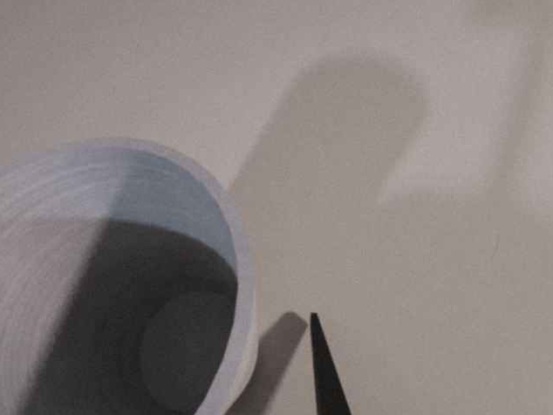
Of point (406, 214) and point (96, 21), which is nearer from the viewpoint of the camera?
point (406, 214)

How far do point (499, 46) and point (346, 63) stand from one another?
3.90 inches

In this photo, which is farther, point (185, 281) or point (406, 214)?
point (406, 214)

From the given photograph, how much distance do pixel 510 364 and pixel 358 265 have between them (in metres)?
0.070

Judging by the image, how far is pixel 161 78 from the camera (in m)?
0.231

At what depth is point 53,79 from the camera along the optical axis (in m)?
0.240

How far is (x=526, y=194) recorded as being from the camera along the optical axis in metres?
0.169

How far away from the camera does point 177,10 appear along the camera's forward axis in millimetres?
268

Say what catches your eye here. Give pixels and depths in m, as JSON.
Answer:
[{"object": "cup", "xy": [120, 284], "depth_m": 0.126}]

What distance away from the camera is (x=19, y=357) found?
0.091 meters

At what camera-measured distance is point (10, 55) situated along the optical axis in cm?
25.7

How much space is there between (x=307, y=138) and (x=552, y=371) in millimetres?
153

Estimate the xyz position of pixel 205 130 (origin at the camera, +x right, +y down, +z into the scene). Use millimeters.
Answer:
(-43, -47, 206)

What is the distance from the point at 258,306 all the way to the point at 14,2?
34.2 centimetres

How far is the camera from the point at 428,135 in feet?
0.626

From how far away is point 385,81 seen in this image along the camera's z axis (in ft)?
0.700

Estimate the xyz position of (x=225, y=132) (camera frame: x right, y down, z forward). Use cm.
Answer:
(-3.1, -4.6, 20.4)

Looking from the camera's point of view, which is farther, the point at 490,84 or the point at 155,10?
the point at 155,10
